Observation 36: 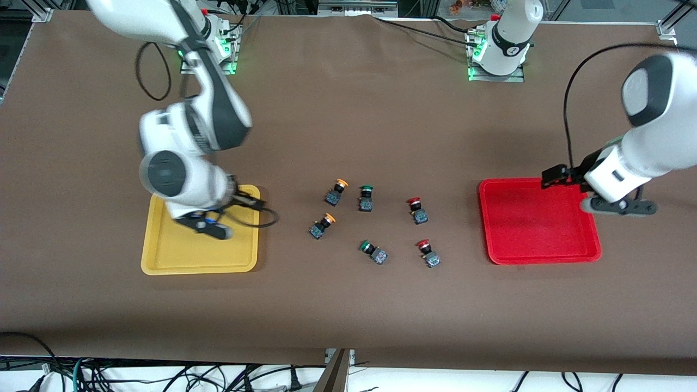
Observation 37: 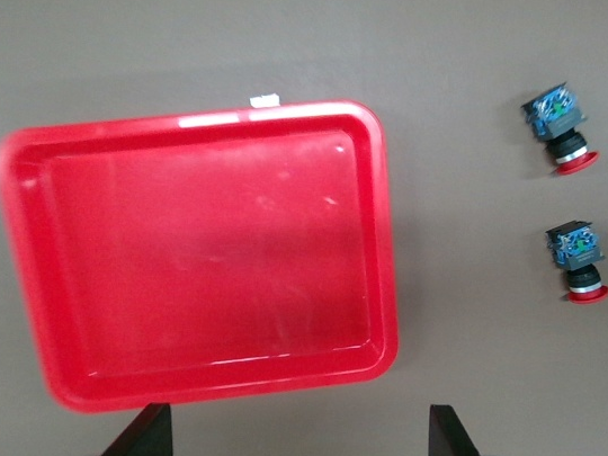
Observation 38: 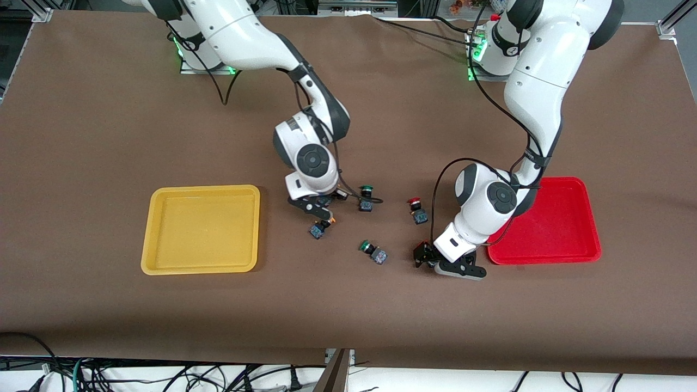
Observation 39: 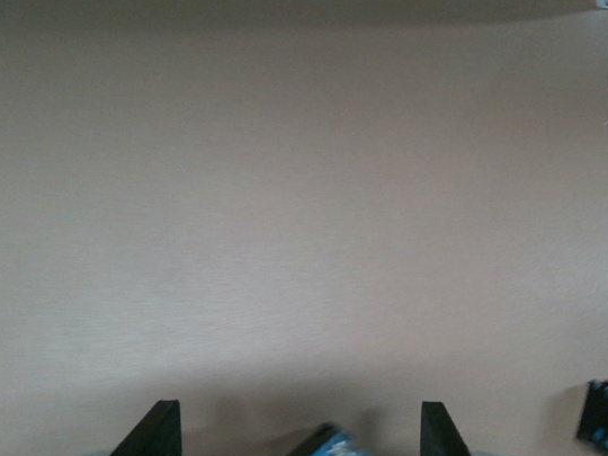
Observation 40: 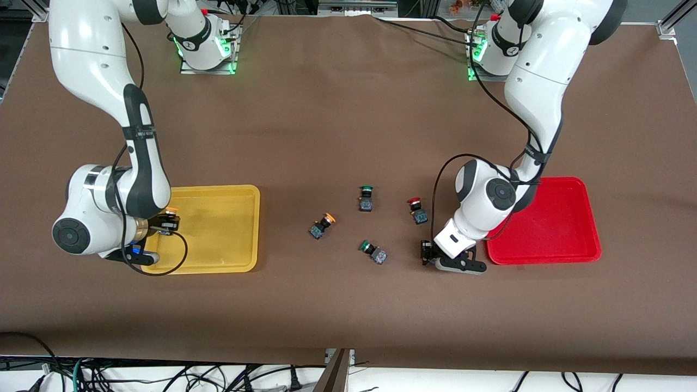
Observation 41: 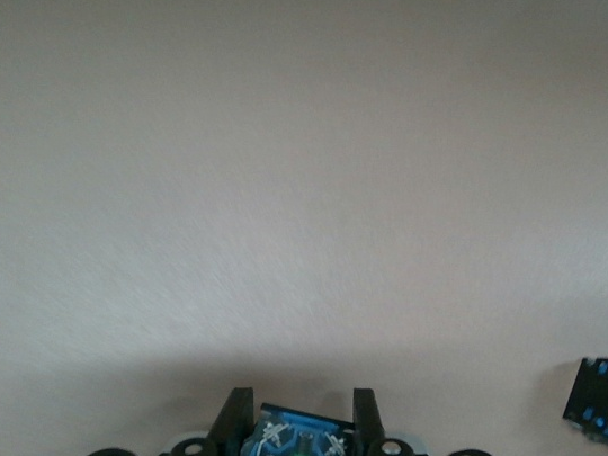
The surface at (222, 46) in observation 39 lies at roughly 23.9cm from the camera.
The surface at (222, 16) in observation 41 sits 21.3cm from the camera.
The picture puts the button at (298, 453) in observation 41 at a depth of 14.7cm.
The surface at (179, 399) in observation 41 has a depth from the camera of 17.5cm.
